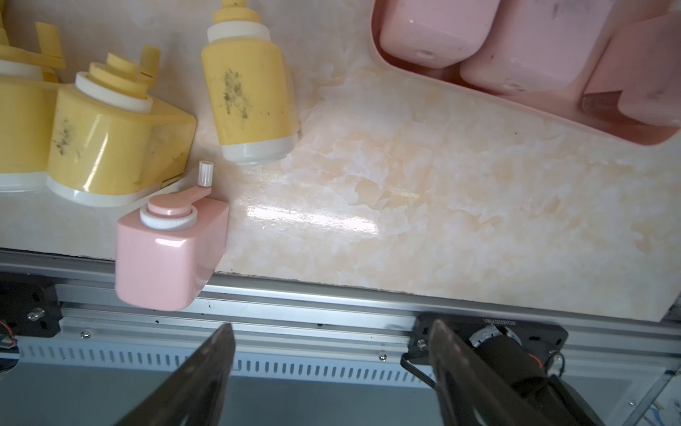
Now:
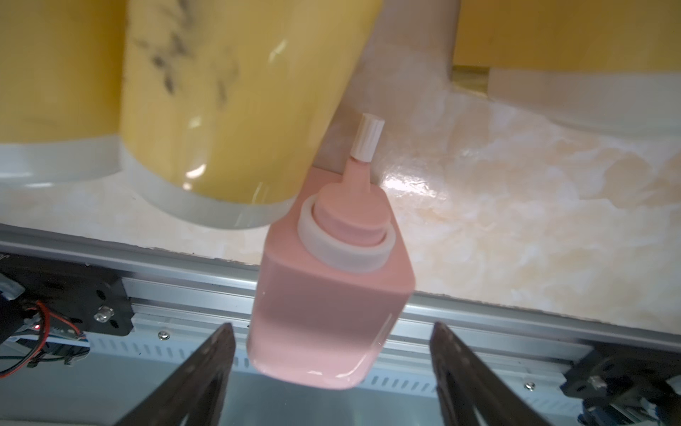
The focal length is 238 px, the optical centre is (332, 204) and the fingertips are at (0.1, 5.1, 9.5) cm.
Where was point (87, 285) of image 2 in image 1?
[25, 290]
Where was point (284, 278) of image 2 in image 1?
[129, 241]
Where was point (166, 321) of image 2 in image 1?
[89, 321]
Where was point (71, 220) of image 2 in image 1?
[20, 236]
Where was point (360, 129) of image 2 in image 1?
[199, 170]
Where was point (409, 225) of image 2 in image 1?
[255, 228]
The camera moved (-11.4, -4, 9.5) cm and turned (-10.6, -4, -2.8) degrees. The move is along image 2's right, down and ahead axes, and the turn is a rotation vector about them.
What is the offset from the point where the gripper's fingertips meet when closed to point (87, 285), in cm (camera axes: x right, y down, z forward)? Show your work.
Same point in image 1: (25, 290)
Lens distortion: small
Without the rotation = (25, 290) rotated by (10.6, 4, 2.8) degrees = (74, 225)
Parallax in y = 225 - 285 = -60 px
Pixels from centre = 225 - 204 = 21 px
Depth = (focal length * move down - pixels from centre * move ahead) / parallax = (238 * (-4) - 21 * 9.5) / (-60) = (-952 - 199.5) / (-60) = -1151.5 / (-60) = 19.2 cm
Right of the camera ~ -19.9 cm
Down from the camera ~ 6.2 cm
From the fingertips = (right, down, depth) - fingertips = (-19.9, 6.2, 19.2) - (0.1, 5.1, 9.5) = (-20.0, 1.1, 9.7) cm
Between the fingers? no
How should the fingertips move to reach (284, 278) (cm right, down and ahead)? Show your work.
Same point in image 1: (129, 241)
Lens distortion: small
Without the rotation = (129, 241) rotated by (10.6, 4, 2.8) degrees = (157, 187)
Parallax in x = 157 - 284 = -127 px
Pixels from centre = 157 - 332 = -175 px
Depth = (focal length * move right - pixels from centre * move ahead) / parallax = (238 * (-11.4) - (-175) * 9.5) / (-127) = (-2713.2 - (-1662.5)) / (-127) = -1050.7 / (-127) = 8.3 cm
Right of the camera ~ -1.7 cm
Down from the camera ~ 2.4 cm
From the fingertips = (right, down, depth) - fingertips = (-1.7, 2.4, 8.3) - (0.1, 5.1, 9.5) = (-1.8, -2.7, -1.2) cm
Between the fingers? no
